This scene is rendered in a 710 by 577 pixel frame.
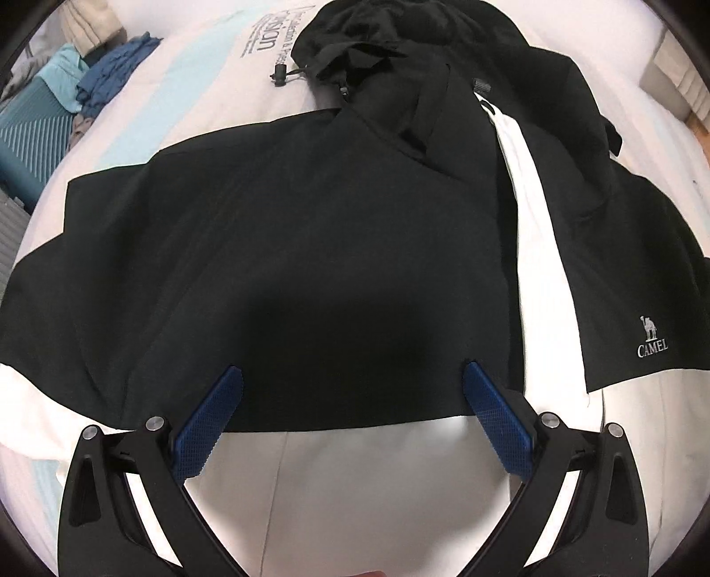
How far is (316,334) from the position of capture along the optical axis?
108 mm

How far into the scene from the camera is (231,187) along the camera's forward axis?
5.18 inches

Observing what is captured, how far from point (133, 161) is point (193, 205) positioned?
16.9 cm

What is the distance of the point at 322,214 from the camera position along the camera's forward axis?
4.93 inches

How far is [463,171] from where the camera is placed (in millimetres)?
134

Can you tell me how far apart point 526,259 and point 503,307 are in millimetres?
31

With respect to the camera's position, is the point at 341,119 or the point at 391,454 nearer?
the point at 391,454

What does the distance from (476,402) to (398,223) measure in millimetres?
85

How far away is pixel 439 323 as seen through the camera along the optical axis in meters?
0.11

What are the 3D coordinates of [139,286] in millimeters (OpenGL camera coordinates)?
(-113, 4, -114)

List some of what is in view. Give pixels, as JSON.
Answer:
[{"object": "CAMEL logo", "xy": [652, 341]}, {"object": "teal suitcase", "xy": [26, 137]}]

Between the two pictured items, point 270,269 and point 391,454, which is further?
point 270,269

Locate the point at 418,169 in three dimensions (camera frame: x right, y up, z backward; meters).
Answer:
(0.035, 0.067, -0.134)

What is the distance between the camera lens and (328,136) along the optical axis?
0.14 metres

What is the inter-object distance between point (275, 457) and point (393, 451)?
47 mm

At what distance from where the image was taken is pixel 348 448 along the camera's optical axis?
93mm

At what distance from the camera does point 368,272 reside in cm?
11.6

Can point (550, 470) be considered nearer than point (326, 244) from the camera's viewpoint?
Yes
